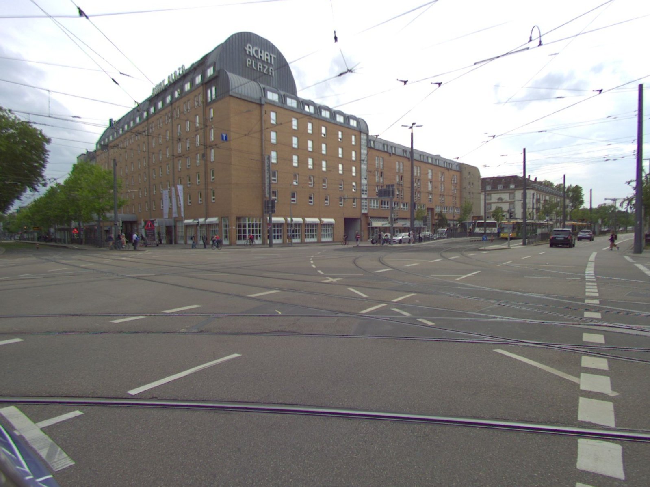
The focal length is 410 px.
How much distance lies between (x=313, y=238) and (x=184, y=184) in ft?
71.5

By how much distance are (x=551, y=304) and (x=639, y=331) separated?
2.57 meters

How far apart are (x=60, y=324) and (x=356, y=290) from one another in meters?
7.11

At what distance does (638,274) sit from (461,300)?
10.2m

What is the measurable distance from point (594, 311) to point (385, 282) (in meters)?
6.77

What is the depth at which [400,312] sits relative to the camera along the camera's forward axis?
323 inches

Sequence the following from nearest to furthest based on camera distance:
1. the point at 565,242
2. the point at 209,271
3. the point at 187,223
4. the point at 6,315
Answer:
the point at 6,315 < the point at 209,271 < the point at 565,242 < the point at 187,223

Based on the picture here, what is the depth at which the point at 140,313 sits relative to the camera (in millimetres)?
8761

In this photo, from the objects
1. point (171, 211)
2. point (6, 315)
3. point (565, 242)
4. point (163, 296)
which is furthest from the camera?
point (171, 211)

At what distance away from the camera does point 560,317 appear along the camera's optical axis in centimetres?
733

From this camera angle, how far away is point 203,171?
2321 inches

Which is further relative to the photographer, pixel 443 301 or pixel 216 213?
pixel 216 213

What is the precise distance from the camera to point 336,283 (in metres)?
13.6

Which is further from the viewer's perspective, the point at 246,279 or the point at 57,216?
the point at 57,216

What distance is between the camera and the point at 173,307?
9359 mm

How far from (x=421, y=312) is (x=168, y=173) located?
69.0 metres

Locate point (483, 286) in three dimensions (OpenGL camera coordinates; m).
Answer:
(4.67, -1.24, -11.85)

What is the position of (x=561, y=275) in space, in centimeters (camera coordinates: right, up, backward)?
(868, -114, -1473)

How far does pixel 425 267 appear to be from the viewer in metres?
19.5

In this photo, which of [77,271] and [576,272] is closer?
[576,272]

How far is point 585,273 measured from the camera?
15.4m

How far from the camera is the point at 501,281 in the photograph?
43.0ft

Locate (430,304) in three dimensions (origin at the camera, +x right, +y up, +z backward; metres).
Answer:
(2.37, -1.33, -9.05)
